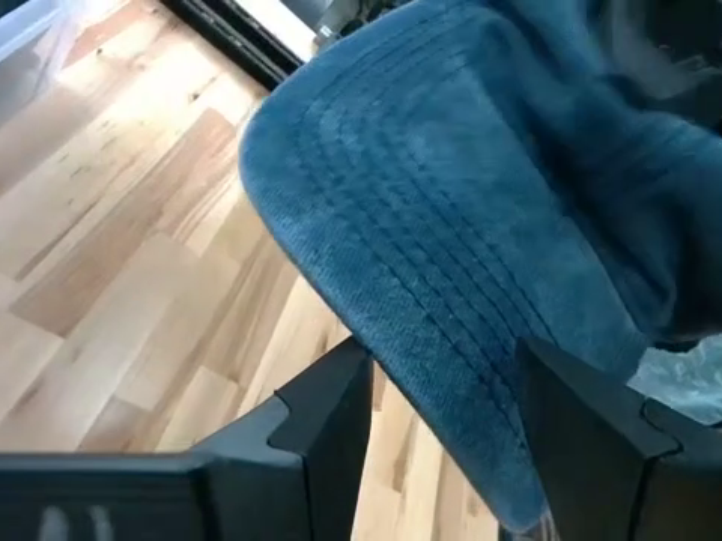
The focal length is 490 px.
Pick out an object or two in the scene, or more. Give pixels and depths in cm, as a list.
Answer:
- stitched brim (421, 271): 11.0 cm

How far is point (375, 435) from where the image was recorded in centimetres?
48.0

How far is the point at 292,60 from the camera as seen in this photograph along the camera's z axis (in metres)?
0.640

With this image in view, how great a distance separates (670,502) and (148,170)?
1.565 feet

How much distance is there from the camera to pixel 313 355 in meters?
0.475

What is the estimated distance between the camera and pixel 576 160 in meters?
0.130

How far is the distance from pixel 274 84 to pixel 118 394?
1.332 ft

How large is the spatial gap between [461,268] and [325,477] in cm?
6.2

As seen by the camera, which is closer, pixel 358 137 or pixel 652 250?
pixel 358 137

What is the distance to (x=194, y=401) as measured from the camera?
388 millimetres

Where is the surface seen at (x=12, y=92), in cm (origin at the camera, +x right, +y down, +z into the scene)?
(-24.8, -12.8, 37.4)

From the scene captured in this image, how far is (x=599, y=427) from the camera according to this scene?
0.067 meters

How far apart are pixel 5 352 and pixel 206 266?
0.157 meters

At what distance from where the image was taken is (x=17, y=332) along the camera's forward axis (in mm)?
341

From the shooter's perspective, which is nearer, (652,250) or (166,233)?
(652,250)

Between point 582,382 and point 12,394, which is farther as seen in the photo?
point 12,394

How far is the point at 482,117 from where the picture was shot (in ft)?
0.403

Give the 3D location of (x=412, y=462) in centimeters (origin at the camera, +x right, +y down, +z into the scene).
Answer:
(5.4, 19.6, 49.3)
